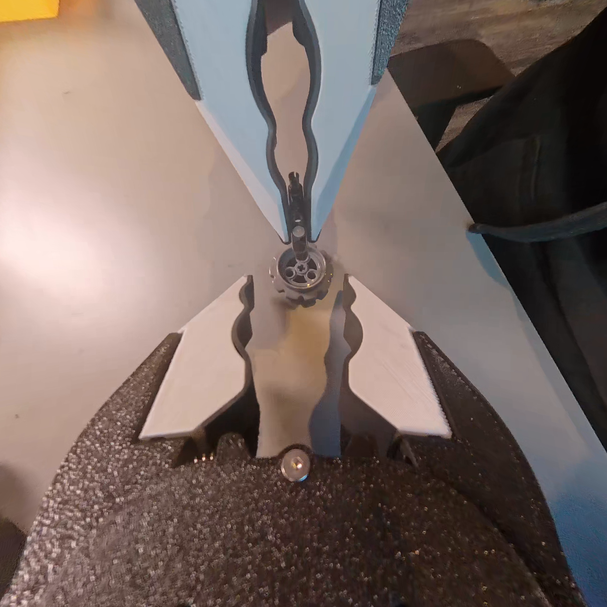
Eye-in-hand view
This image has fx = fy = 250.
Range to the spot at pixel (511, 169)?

167 mm.

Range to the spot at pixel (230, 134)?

96 mm.

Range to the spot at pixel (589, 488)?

135 mm.

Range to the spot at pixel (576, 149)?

141 mm.

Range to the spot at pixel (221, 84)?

87 mm.

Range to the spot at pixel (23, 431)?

138 mm.

